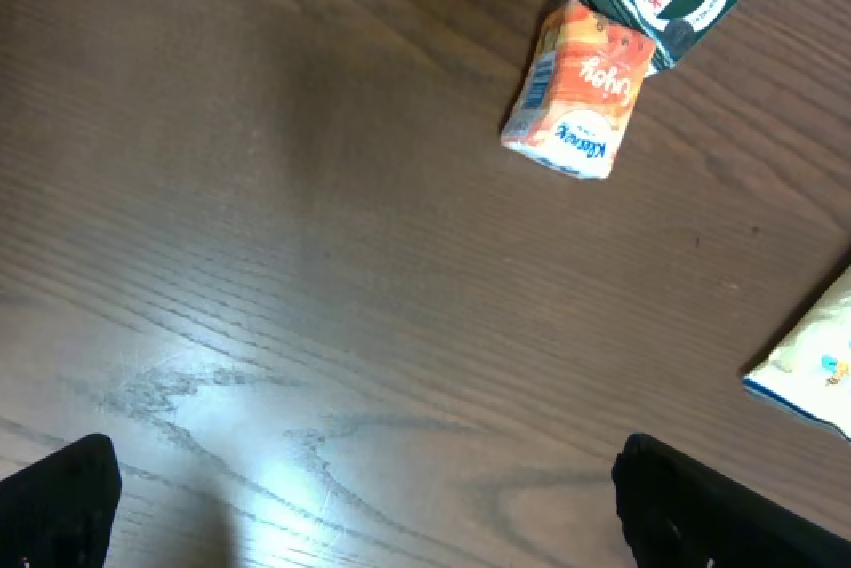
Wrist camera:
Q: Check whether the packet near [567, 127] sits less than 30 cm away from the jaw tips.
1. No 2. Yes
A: 2.
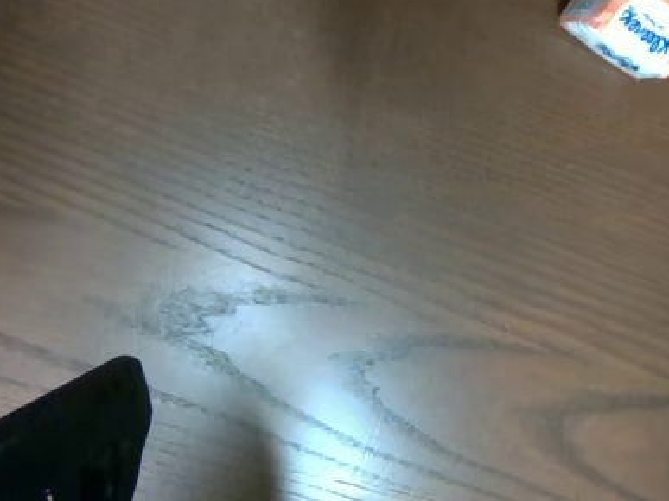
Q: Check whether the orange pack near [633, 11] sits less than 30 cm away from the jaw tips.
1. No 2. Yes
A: 2.
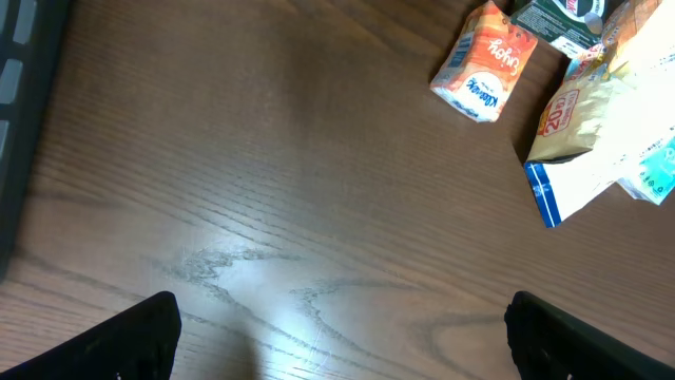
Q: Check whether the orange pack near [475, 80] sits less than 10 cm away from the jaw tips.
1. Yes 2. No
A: 2.
